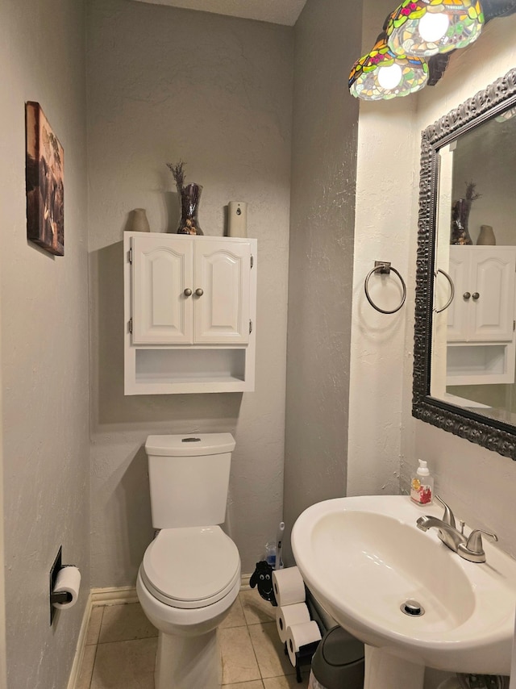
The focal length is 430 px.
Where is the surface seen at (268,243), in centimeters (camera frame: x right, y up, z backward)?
(5, 51, -213)

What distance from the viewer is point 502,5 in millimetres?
1012

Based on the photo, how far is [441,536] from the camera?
1078mm

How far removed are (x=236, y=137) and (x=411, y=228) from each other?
1.06m

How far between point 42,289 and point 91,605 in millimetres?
1630

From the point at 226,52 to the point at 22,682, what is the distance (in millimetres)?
2417

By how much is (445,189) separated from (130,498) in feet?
6.13

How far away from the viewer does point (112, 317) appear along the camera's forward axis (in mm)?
2002

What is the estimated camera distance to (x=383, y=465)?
1.50 metres

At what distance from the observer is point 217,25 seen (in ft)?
6.51

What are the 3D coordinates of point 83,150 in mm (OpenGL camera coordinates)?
(-753, 837, -1840)

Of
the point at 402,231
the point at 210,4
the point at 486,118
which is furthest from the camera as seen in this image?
the point at 210,4

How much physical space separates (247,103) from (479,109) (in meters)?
1.25

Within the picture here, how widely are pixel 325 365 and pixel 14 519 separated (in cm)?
113

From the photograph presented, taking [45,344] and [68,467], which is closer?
[45,344]

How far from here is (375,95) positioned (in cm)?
126

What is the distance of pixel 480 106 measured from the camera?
1.11 m

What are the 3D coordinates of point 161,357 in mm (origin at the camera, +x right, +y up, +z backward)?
(-462, -64, -2043)

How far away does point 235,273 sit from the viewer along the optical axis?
1885mm

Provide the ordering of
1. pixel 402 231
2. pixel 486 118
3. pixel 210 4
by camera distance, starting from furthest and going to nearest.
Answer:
pixel 210 4 > pixel 402 231 > pixel 486 118

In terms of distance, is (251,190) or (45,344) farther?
(251,190)

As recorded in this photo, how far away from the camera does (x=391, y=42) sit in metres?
1.07
